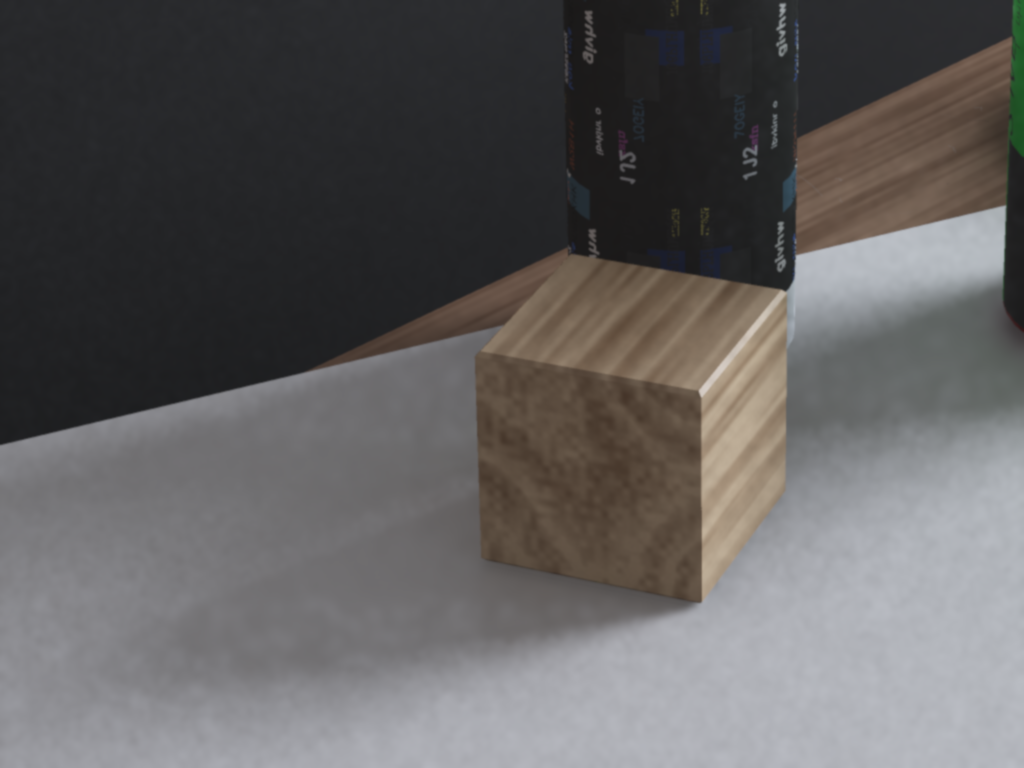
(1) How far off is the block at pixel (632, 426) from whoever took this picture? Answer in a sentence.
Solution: The estimated depth of the block at pixel (632, 426) from the camera is 81.2 cm.
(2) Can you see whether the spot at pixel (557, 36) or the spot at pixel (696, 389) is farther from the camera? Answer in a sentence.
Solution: In this photo, of the spot at pixel (557, 36) and the spot at pixel (696, 389), the more distant one is the spot at pixel (557, 36).
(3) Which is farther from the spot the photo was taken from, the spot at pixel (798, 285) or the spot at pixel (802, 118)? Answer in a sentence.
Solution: Checking the spot at pixel (798, 285) against the spot at pixel (802, 118), the farther from the camera turns out to be the spot at pixel (802, 118).
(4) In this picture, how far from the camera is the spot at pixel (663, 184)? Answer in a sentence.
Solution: The spot at pixel (663, 184) appears at a camera distance of 88.7 cm.
